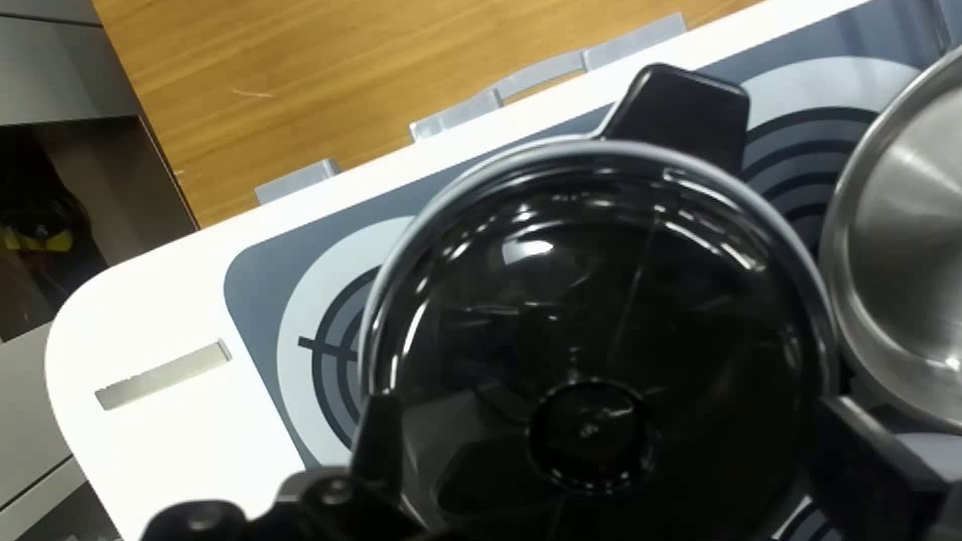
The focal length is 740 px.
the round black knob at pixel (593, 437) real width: 2.6 cm
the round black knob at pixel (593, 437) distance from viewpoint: 16.6 cm
